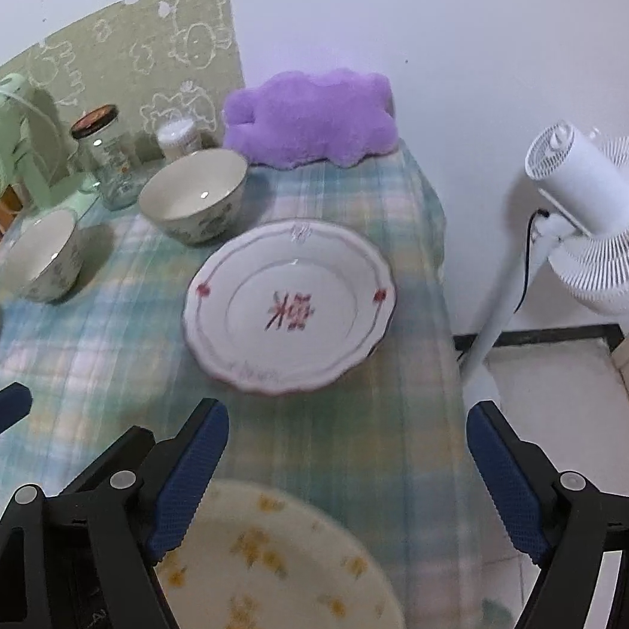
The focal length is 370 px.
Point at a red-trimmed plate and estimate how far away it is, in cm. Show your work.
Position in the image: (294, 301)
Endpoints: (197, 359), (381, 254)
Span in pixels = √((381 - 197)² + (359 - 254)²) = 212 px
Real span ≈ 17.4 cm
Distance from the camera = focal length · real span / span in pixels = 370 · 17.4 / 212 = 30.4 cm
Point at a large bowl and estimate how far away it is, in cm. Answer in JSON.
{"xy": [194, 198], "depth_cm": 38.1}
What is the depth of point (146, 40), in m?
0.356
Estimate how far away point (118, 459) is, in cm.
10.0
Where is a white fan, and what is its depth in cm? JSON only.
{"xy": [623, 242], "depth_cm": 37.6}
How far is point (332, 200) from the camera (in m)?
0.409
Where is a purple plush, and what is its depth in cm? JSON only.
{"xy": [294, 120], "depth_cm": 40.3}
